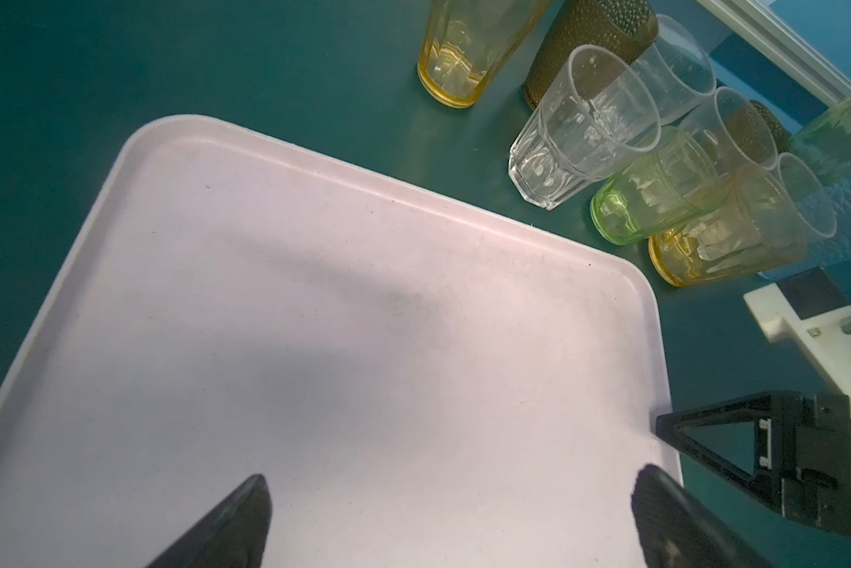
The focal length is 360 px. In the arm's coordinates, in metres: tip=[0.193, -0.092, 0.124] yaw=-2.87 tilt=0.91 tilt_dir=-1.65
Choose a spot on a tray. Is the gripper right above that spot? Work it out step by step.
Tray: at (298, 321)
Where the gripper would land: (360, 459)
Error right in the picture: about -0.039 m
Error up in the picture: about 0.066 m
Picture right, in the arm's axes = (cos(yaw), sin(yaw)) = (cos(-2.87), sin(-2.87)) = (-0.963, -0.268)
Picture up, in the arm's axes = (-sin(yaw), cos(yaw)) = (0.268, -0.963)
Move = error right * picture right + error up * picture up = -0.039 * (-0.963, -0.268) + 0.066 * (0.268, -0.963) = (0.055, -0.053) m
Target = tip + move = (0.193, -0.092) + (0.055, -0.053) = (0.248, -0.145) m
Distance to move = sqrt(0.055^2 + (-0.053)^2) = 0.076 m
Lined up (within 0.02 m)? 0.076 >= 0.02, so no
